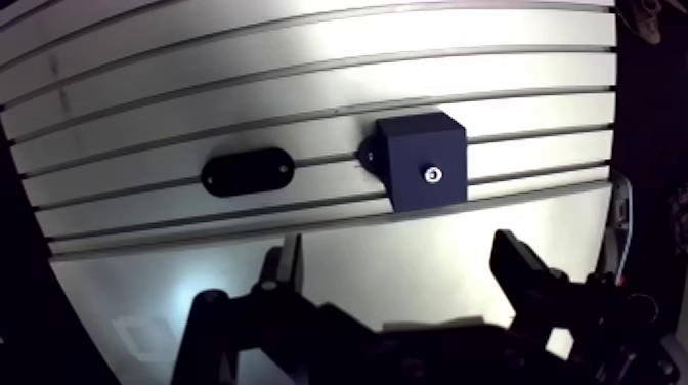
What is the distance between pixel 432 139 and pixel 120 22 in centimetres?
34.5

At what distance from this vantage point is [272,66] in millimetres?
378

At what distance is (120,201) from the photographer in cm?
43.8

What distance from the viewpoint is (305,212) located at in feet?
1.474

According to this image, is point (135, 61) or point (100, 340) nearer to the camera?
point (135, 61)

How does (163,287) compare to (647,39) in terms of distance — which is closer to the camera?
(163,287)

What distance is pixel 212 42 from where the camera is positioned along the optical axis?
365 millimetres

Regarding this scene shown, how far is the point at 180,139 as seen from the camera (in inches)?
16.26

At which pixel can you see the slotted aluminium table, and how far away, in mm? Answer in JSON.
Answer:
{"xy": [306, 62], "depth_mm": 377}

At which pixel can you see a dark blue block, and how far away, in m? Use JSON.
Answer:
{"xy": [420, 164], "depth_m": 0.352}

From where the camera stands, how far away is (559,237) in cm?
45.8

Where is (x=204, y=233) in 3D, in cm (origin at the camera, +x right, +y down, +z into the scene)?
(-15.1, 4.5, 45.9)

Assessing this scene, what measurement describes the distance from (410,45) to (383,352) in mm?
349

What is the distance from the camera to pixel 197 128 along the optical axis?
0.403 metres

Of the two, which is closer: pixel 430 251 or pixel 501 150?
pixel 501 150

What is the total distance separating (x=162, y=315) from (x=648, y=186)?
6.680ft

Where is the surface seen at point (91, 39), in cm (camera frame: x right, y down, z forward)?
(-26.5, -17.5, 35.4)

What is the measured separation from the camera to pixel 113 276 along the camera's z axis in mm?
470

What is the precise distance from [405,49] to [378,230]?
8.07 inches
